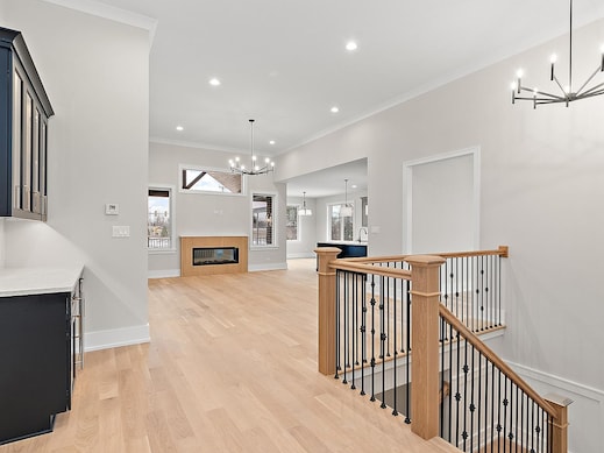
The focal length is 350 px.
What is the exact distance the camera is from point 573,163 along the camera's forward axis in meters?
3.80

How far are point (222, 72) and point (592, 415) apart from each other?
605cm

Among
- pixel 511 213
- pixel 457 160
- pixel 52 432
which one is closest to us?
pixel 52 432

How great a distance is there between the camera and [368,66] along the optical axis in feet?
15.8

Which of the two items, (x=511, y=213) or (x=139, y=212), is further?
(x=511, y=213)

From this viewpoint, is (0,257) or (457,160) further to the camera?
(457,160)

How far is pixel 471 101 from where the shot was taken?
4.80 m

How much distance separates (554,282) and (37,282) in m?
4.87

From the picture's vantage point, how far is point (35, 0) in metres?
3.18

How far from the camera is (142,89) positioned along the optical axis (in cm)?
363

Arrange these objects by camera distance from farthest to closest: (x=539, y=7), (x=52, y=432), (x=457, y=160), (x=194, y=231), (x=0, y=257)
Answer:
1. (x=194, y=231)
2. (x=457, y=160)
3. (x=539, y=7)
4. (x=0, y=257)
5. (x=52, y=432)

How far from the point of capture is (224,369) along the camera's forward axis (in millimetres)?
2963

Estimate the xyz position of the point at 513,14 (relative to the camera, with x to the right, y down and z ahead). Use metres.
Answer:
(2.20, -2.20, 3.67)

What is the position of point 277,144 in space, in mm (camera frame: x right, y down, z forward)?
(-655, -2145, 9203)

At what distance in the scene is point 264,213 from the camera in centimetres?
1040

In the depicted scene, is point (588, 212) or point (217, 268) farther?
point (217, 268)

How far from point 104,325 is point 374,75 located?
4.66 meters

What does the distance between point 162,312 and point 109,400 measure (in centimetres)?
260

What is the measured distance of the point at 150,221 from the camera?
8.59m

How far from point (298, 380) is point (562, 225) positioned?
3347 mm

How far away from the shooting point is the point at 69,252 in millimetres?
3281

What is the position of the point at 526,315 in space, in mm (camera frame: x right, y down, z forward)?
(2694, 1065, 4215)

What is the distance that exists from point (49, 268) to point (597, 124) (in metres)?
5.46
